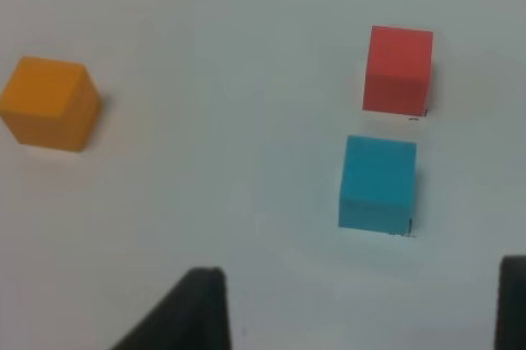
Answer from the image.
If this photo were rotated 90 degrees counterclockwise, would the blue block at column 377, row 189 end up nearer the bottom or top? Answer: top
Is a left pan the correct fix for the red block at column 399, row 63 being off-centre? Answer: no
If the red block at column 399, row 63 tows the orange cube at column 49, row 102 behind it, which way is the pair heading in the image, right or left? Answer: right
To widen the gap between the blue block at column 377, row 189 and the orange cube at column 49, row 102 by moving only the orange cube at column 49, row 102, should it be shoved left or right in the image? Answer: left
